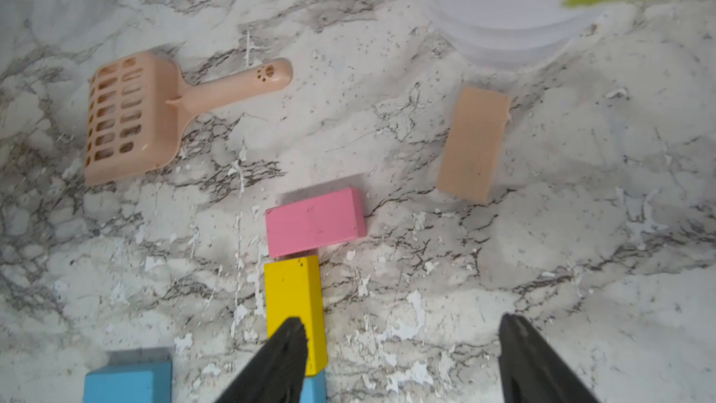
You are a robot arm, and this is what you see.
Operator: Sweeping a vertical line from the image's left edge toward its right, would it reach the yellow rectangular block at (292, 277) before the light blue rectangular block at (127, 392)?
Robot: No.
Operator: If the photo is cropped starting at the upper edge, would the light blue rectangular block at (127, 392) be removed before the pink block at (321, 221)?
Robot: No.
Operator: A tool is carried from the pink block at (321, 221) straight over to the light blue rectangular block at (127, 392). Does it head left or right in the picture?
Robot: Left.
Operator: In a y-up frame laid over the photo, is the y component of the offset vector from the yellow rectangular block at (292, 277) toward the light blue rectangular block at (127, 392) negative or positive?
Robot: Negative.
